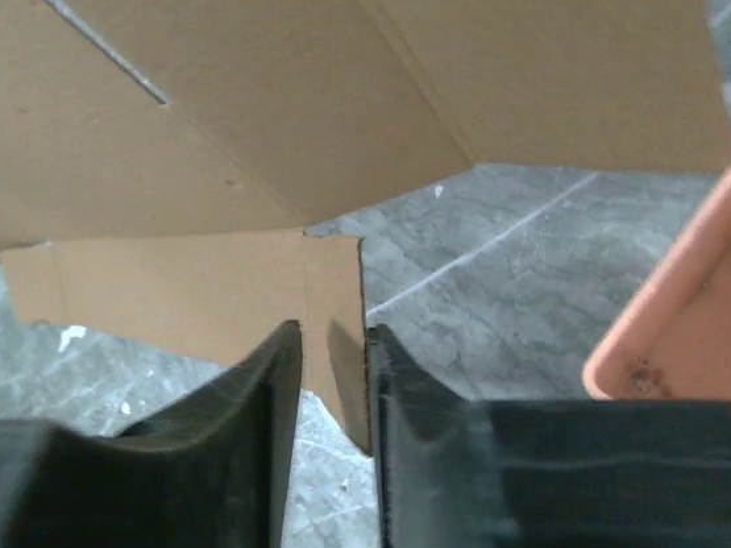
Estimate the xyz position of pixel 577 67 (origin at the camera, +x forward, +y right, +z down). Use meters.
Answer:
(0.094, 0.038, -0.037)

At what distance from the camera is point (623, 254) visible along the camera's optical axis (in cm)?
18.7

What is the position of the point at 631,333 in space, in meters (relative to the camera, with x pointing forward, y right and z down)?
(0.110, 0.056, 0.013)

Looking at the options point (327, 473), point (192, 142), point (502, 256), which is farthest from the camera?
point (327, 473)

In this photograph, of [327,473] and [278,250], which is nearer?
[278,250]

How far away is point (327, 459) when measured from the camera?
0.759 ft

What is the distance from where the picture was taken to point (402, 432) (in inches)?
2.81

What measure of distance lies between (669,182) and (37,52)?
0.208m

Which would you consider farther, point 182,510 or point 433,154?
point 433,154

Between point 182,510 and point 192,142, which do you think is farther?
point 192,142

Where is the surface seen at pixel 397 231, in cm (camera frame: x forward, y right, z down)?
(23.6, 1.4, -2.0)

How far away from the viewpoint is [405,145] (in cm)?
13.7

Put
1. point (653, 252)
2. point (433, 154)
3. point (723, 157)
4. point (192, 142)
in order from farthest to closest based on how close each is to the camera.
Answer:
point (653, 252) → point (192, 142) → point (433, 154) → point (723, 157)

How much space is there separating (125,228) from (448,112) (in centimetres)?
19.0

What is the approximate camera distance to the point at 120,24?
12.4 centimetres

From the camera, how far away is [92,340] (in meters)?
0.337

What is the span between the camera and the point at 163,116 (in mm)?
154

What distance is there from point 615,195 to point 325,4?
136mm

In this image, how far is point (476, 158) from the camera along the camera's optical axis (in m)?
0.136

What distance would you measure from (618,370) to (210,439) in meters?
0.100

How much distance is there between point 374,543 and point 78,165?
19.6 centimetres

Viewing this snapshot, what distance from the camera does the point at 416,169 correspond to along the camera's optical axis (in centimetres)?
14.6

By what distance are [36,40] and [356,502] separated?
7.92 inches
